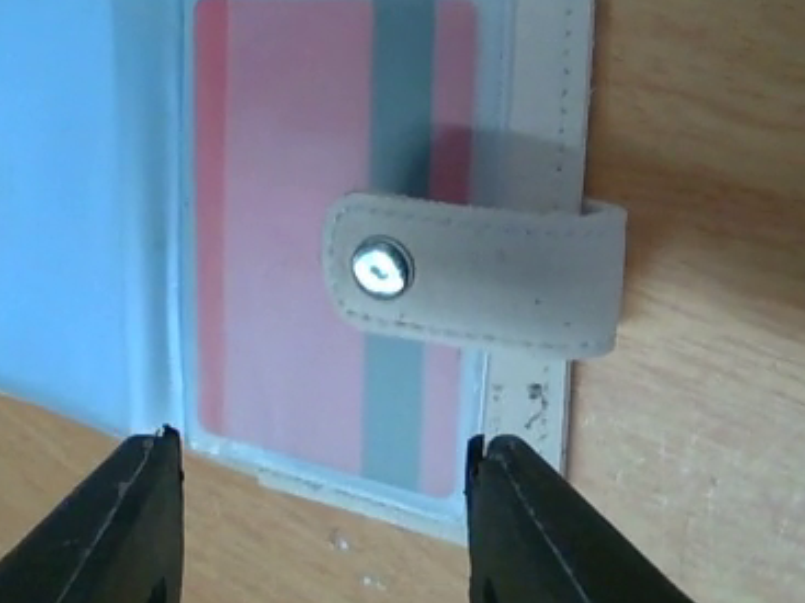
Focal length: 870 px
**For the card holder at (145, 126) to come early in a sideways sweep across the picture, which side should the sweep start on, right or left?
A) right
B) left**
B)

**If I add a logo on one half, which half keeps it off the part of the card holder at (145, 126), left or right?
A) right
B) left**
A)

